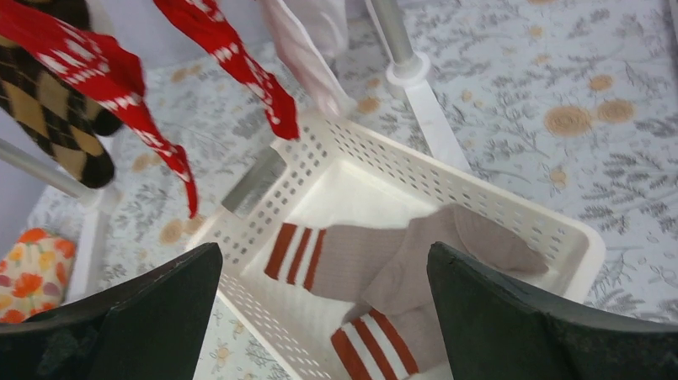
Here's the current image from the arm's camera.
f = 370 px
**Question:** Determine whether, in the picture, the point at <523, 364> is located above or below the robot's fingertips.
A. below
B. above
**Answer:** A

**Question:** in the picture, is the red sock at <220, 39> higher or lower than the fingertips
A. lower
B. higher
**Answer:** B

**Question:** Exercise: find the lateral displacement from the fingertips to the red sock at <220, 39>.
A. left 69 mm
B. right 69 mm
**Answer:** A

